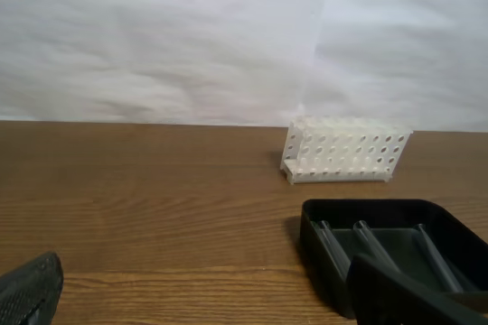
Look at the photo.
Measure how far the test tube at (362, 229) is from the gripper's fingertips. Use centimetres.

33.1

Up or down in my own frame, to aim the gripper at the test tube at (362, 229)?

down

